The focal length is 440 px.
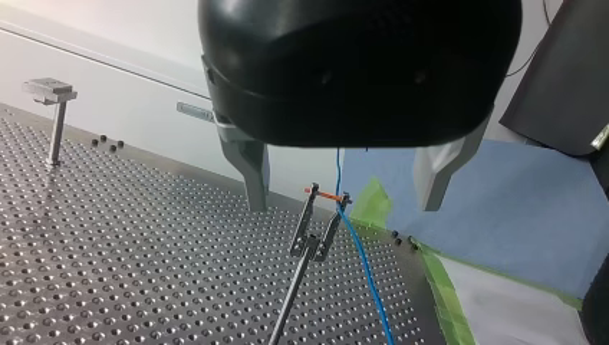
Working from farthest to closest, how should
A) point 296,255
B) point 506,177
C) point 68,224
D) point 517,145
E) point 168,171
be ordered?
point 517,145 > point 506,177 > point 168,171 > point 68,224 > point 296,255

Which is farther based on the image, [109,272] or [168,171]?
[168,171]

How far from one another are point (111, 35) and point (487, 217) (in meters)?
1.229

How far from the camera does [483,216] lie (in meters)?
1.014

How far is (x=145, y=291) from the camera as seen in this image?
1.399 ft

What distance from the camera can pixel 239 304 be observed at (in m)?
0.462

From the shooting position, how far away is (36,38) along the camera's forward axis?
1.164 meters

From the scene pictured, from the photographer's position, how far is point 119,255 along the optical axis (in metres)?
0.464

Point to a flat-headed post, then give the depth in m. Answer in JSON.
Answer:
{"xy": [58, 132], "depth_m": 0.592}

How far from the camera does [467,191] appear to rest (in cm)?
107.1

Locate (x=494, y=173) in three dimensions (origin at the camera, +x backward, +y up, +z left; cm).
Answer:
(-112.9, 3.3, -47.8)

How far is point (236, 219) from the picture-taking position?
2.081 feet

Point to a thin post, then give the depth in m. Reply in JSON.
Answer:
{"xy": [287, 302], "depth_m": 0.383}

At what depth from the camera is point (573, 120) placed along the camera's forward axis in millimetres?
1199

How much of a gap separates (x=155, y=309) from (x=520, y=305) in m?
0.571

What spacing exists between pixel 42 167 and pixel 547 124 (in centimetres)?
124.3

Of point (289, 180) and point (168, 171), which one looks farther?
point (289, 180)

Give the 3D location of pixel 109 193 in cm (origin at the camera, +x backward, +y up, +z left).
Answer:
(-58.1, -1.0, 26.5)

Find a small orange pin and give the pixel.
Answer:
(323, 194)

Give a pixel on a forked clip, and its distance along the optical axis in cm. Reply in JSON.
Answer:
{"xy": [303, 229], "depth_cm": 35.6}

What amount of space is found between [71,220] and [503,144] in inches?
43.34
